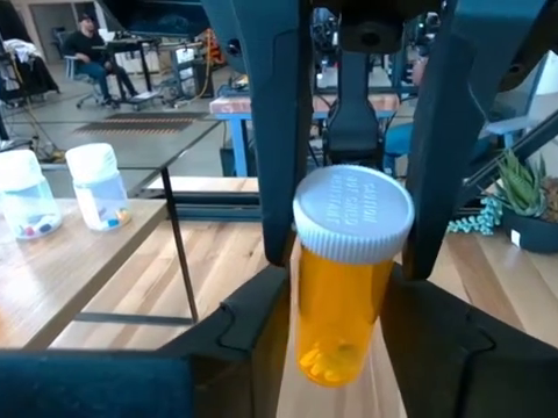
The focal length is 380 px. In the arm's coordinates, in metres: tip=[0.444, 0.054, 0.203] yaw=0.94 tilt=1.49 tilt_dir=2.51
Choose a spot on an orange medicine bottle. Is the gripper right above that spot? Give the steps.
Orange medicine bottle: pixel (337, 289)
Where the gripper would land: (340, 277)
Error right in the picture ≈ -0.001 m
Error up in the picture ≈ -0.018 m
Picture right, in the arm's axes = (cos(yaw), sin(yaw)) = (cos(0.94), sin(0.94)) = (0.590, 0.808)
Picture up, in the arm's axes = (-sin(yaw), cos(yaw)) = (-0.808, 0.590)
Move = error right · picture right + error up · picture up = -0.001 · (0.590, 0.808) + (-0.018) · (-0.808, 0.590) = (0.014, -0.011) m
New position = tip + move = (0.444, 0.054) + (0.014, -0.011) = (0.458, 0.043) m
Distance to move = √(0.014² + (-0.011)²) = 0.018 m
Lined up (within 0.02 m)? 0.018 < 0.02, so yes
